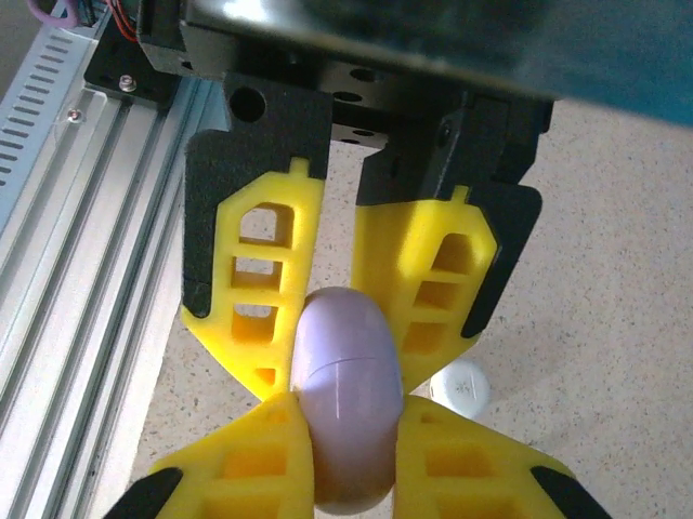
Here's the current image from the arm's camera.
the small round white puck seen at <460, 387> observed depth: 34.0 cm.
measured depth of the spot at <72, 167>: 33.5 cm.
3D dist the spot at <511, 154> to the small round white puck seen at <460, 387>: 28.7 cm.
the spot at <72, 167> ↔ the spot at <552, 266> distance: 44.6 cm.
